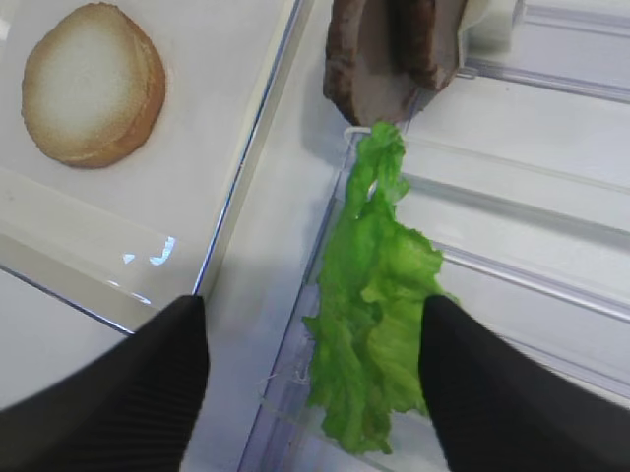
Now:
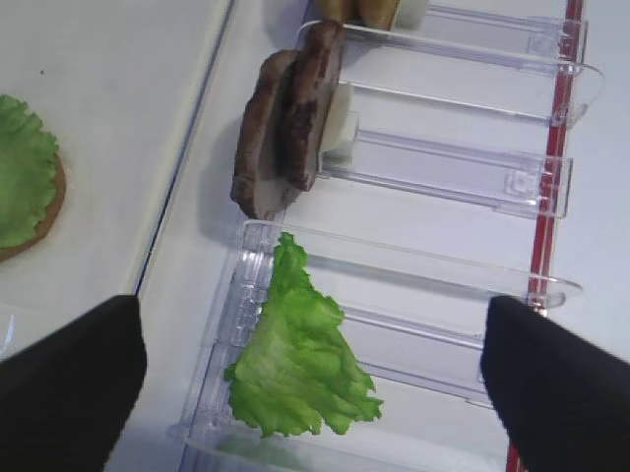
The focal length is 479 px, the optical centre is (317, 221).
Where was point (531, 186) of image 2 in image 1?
out of view
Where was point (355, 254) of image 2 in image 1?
[501, 184]
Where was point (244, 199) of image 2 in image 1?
[340, 94]
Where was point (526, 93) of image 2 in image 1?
out of view
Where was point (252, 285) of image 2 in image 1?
hidden
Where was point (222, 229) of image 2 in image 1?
[328, 144]
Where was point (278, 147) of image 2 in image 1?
[393, 18]
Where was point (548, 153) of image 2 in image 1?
out of view
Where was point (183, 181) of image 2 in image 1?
[288, 83]
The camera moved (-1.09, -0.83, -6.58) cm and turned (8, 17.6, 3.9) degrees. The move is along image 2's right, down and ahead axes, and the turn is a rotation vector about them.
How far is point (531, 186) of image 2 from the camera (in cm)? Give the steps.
Match in image 1: out of view, so can't triangulate
Depth ≈ 29.9 cm
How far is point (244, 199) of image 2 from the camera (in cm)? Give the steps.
Match in image 1: (340, 94)
Lens distortion: small
Corrected for the turn = (340, 94) rotated by (-8, -17.6, -3.9) degrees = (185, 165)
Disparity in x = 185 − 244 = -59 px
Pixels from centre = 185 − 317 = -132 px
Depth = (focal length × move right − pixels from centre × move ahead) / disparity = (479 × (-1.09) − (-132) × (-6.58)) / (-59) = (-522.11 − 868.56) / (-59) = -1390.67 / (-59) = 23.6 cm
